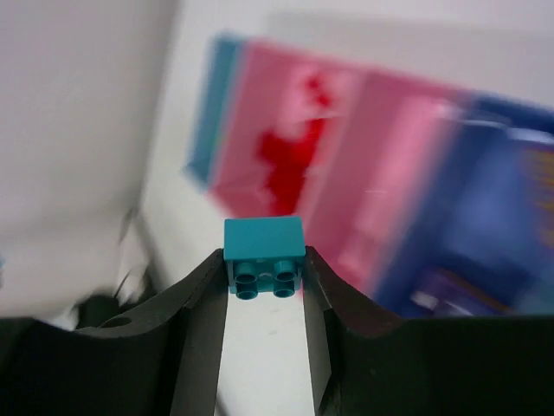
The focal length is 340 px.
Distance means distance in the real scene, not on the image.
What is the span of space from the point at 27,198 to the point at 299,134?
715 mm

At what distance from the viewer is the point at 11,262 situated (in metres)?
0.81

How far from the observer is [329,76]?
0.33m

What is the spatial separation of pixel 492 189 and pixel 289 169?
0.20 metres

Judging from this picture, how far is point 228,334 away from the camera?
0.48 meters

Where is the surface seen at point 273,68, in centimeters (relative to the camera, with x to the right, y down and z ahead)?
(-0.6, -15.2, 36.4)

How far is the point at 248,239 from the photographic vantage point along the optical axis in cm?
13.4

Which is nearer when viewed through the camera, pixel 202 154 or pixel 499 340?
pixel 499 340

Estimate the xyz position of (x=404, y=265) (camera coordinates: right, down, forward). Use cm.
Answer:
(9.3, 4.1, 25.2)

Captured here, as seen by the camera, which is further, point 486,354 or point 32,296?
point 32,296

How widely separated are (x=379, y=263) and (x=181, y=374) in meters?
0.23

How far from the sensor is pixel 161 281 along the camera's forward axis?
2.325 ft

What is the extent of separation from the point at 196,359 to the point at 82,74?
0.80 metres

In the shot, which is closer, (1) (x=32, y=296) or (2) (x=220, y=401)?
(2) (x=220, y=401)

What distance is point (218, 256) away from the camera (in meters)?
0.13

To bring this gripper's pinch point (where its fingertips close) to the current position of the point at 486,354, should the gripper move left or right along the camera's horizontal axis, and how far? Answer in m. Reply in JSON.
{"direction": "right", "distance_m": 0.024}

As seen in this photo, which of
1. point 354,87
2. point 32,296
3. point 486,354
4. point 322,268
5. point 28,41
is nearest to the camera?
point 486,354

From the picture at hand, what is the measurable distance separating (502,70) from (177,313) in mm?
239

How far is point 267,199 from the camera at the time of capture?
404mm

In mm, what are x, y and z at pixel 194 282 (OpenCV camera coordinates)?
(-25, 21, 102)

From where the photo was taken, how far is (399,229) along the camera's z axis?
26.7 cm

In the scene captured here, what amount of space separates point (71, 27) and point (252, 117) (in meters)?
0.53

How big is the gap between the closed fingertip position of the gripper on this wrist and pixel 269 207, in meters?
0.25

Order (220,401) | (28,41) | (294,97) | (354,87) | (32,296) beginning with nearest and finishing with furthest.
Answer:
(354,87), (294,97), (220,401), (28,41), (32,296)

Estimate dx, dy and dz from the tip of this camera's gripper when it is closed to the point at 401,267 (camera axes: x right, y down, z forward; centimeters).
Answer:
(9.5, 2.3, 10.2)

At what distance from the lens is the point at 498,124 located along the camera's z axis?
0.21 metres

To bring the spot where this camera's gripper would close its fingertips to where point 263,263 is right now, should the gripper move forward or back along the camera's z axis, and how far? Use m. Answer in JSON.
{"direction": "back", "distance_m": 0.018}
